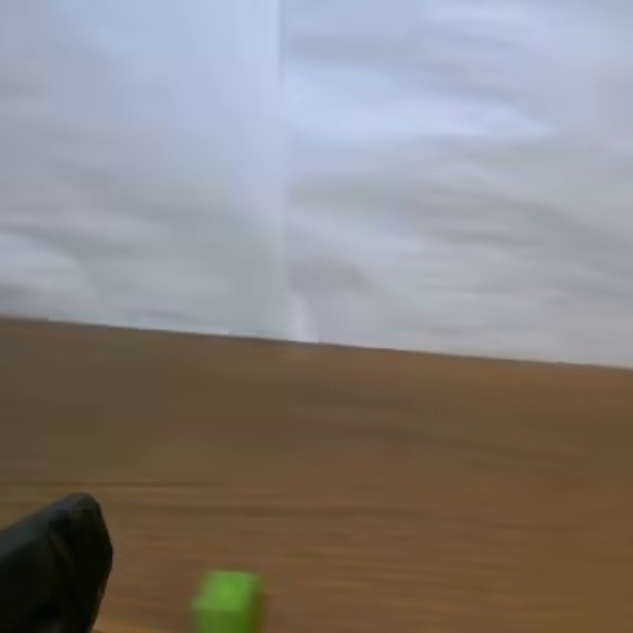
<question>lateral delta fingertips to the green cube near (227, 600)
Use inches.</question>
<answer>3.8 inches to the left</answer>
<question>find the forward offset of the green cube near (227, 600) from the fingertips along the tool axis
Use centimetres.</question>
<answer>14.5 centimetres</answer>
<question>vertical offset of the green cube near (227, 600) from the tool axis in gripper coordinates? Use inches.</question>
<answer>7.8 inches down</answer>
